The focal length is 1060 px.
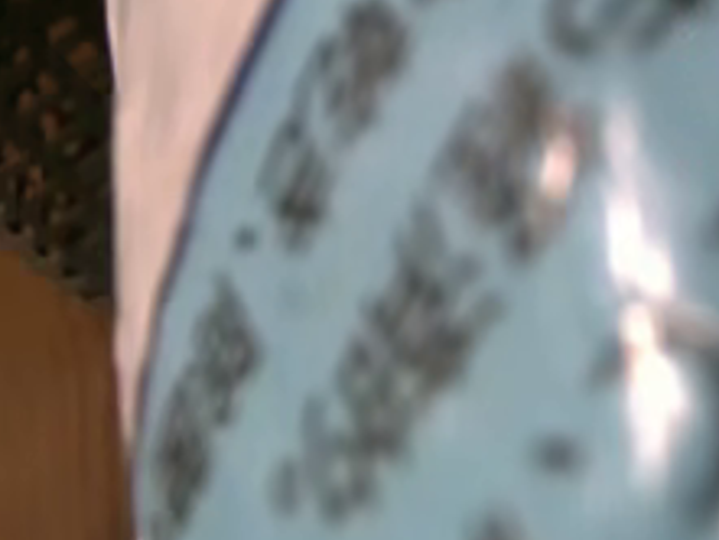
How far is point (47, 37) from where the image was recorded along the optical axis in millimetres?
528

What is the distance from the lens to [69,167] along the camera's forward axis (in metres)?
0.583

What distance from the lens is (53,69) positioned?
541 mm

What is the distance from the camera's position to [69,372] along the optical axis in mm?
717

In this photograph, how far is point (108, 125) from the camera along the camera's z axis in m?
0.570

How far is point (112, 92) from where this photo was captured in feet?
1.821

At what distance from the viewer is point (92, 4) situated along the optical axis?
20.50 inches

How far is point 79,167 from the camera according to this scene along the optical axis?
58.5 centimetres

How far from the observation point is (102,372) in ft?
2.286
